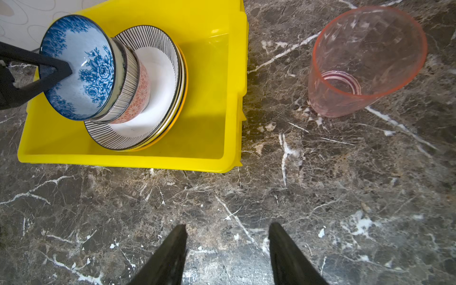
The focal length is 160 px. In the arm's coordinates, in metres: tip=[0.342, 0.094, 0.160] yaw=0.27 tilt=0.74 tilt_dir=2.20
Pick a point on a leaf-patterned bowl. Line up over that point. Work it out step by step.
Leaf-patterned bowl: pixel (76, 42)
Going straight down, the gripper lands at: (257, 199)
Gap right in the picture: about -0.214 m
Gap up in the picture: about 0.195 m
Picture right, in the arm's axes = (cos(yaw), sin(yaw)) = (cos(0.27), sin(0.27)) = (0.964, 0.267)
Picture up, in the arm's axes = (-sin(yaw), cos(yaw)) = (-0.267, 0.964)
Move = gap right * picture right + gap up * picture up = -0.214 * (0.964, 0.267) + 0.195 * (-0.267, 0.964) = (-0.258, 0.131) m
New position = tip + move = (0.342, 0.094) + (-0.258, 0.131) = (0.084, 0.225) m
Length of the move = sqrt((-0.258)^2 + 0.131^2) = 0.289 m
Lined up already (within 0.02 m)? 0.289 >= 0.02, so no
